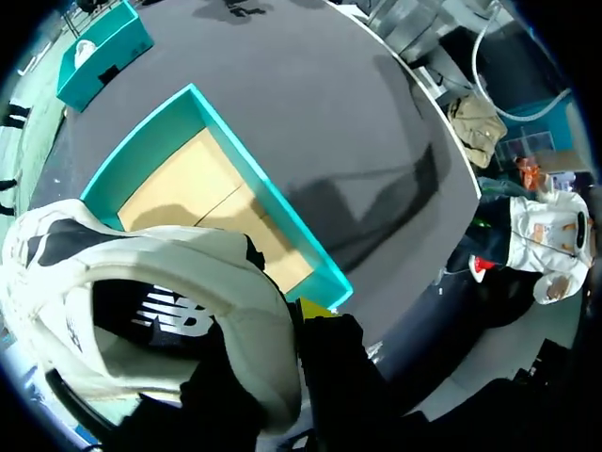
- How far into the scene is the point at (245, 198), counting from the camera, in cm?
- approximately 35.0 centimetres
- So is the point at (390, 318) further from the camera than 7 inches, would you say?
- yes
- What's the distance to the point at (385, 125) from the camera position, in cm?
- approximately 40.6 centimetres
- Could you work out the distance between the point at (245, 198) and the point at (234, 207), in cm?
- approximately 2.7 centimetres
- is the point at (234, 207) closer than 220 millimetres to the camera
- no
